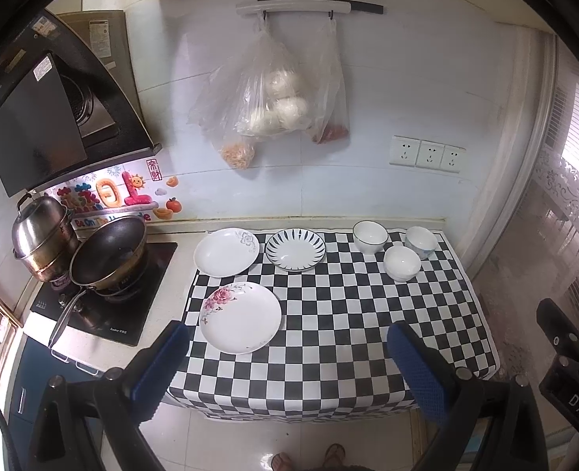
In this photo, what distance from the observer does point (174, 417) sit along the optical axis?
907 millimetres

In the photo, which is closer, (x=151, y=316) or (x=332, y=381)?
(x=332, y=381)

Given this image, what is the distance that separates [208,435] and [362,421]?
2.592 feet

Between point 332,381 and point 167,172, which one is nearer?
point 332,381

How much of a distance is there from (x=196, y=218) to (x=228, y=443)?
1.08 metres

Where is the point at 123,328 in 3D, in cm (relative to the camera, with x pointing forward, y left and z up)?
(53.5, 48.1, -26.0)

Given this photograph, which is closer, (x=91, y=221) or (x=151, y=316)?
(x=151, y=316)

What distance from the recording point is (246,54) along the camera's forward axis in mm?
403

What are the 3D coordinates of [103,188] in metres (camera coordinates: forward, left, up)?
(0.729, 0.731, 0.198)

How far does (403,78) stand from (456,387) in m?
0.66

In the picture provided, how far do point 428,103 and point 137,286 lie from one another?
3.340ft

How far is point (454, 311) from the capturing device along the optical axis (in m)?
0.54

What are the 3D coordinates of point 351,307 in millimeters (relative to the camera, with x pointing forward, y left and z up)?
(578, -158, -181)

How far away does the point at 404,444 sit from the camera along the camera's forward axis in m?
0.76

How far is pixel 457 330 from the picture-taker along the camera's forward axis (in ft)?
1.60

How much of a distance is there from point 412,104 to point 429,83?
8.5 cm

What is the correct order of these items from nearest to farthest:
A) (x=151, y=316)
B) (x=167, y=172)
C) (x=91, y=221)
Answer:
(x=151, y=316) → (x=167, y=172) → (x=91, y=221)

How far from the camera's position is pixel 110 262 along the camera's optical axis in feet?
2.23

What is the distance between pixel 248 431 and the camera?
0.89m

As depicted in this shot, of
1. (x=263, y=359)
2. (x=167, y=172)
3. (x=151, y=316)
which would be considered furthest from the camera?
(x=167, y=172)

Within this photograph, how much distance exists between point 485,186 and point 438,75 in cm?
37.0

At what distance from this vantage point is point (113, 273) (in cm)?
52.4

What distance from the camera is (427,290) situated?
598mm
